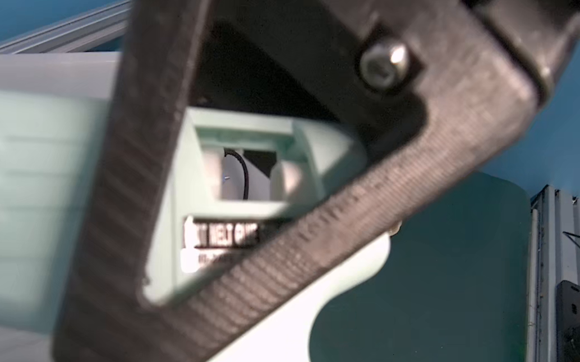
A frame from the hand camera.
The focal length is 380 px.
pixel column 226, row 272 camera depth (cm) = 6.0
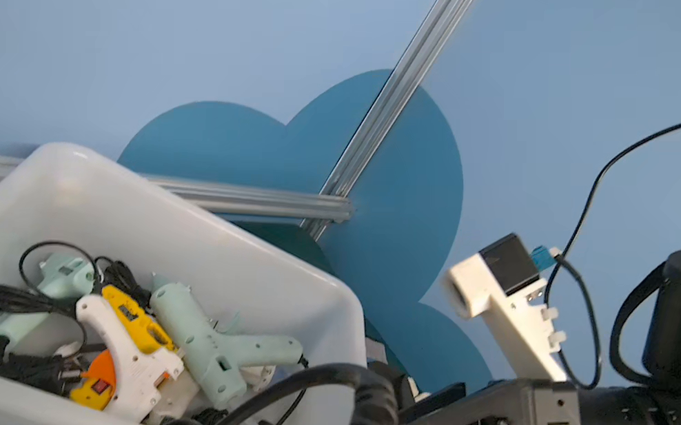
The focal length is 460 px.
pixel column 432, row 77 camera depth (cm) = 82.7
